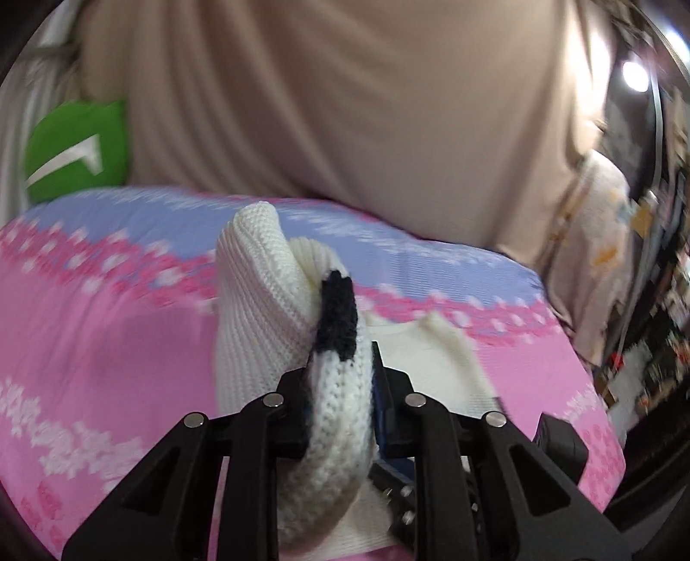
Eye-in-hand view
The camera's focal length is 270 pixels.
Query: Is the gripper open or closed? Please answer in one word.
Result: Closed
Query: Let me know the depth of the white knit sweater at (258, 310). Answer in a sentence.
Result: The distance from the camera to the white knit sweater at (258, 310) is 5.0 inches.
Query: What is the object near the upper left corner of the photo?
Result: It is a rounded green object with a white mark on it.
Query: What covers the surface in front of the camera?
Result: The surface is covered by a pink and blue cloth with a floral pattern.
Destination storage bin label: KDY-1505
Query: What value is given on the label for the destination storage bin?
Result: KDY-1505
